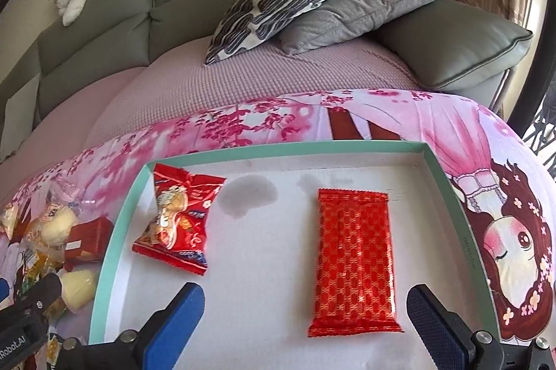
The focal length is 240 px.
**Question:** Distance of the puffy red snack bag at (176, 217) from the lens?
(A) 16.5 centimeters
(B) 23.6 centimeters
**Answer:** (A)

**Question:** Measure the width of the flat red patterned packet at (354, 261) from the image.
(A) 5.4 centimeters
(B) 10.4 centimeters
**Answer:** (A)

